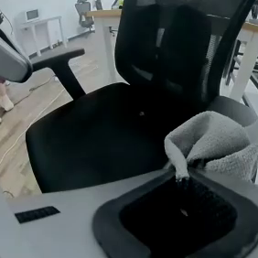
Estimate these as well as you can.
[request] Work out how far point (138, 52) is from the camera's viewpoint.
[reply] Approximately 0.449 m
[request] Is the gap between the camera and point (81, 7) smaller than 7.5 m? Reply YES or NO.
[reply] YES
